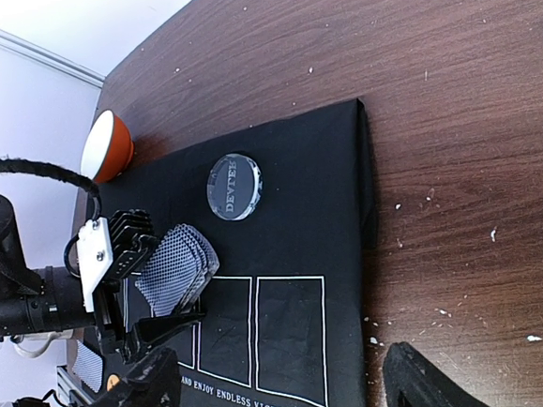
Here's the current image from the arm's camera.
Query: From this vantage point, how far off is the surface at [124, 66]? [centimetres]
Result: 61.0 centimetres.
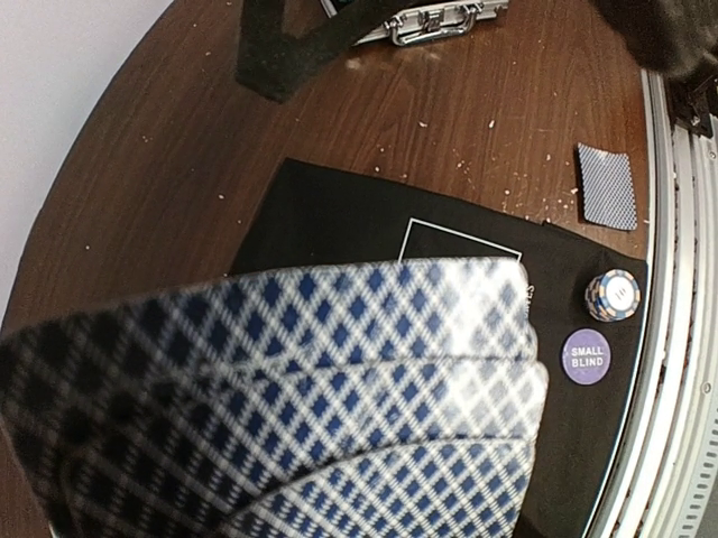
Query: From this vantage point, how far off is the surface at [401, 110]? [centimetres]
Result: 34.7 centimetres.
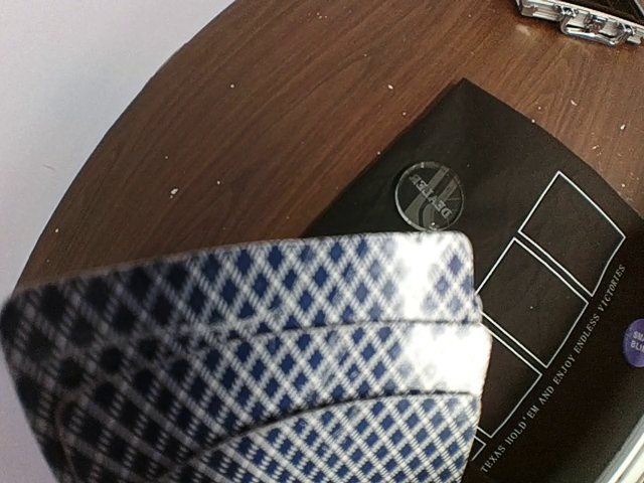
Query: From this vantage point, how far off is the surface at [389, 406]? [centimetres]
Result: 4.7 centimetres.
